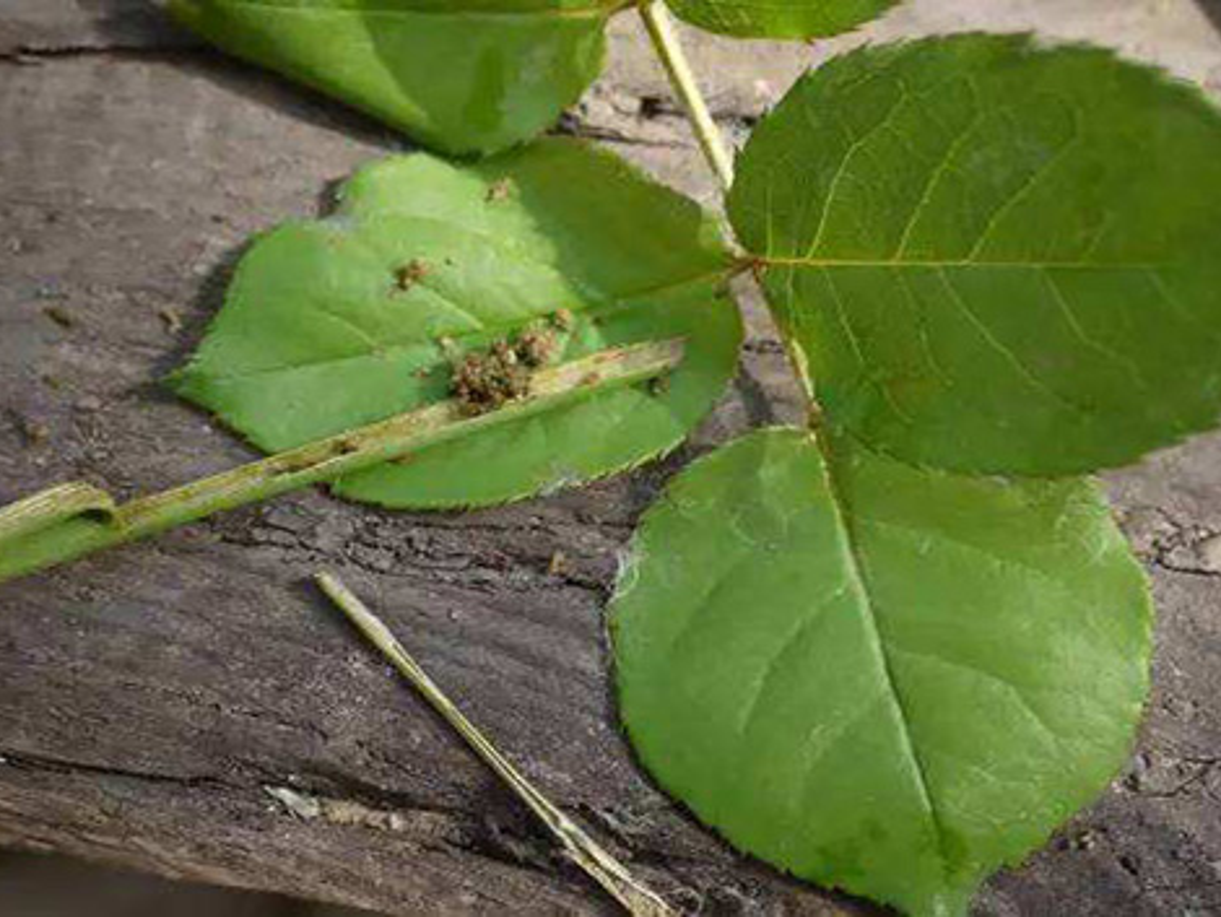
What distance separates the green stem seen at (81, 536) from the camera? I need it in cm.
19.7
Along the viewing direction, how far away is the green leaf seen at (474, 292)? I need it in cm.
20.0
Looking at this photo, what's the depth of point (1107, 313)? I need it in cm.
17.7
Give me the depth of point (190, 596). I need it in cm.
19.9
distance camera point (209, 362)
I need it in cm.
20.0
